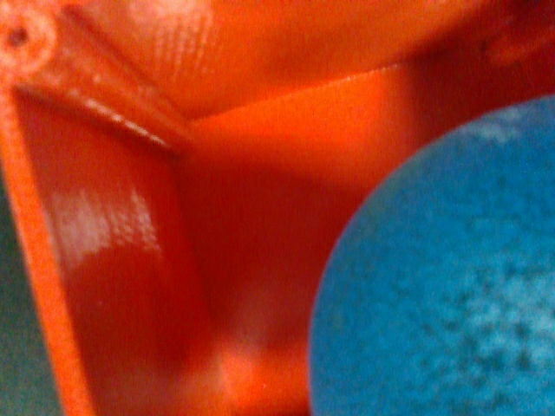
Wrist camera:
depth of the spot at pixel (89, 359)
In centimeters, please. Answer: 6.7 cm.
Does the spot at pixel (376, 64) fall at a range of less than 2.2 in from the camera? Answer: No.
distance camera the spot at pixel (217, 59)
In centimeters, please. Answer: 10.1 cm.
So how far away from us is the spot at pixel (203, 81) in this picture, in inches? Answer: 4.4 in.
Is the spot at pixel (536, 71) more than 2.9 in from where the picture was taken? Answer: Yes.
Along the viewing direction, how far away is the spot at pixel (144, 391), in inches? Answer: 3.3 in.
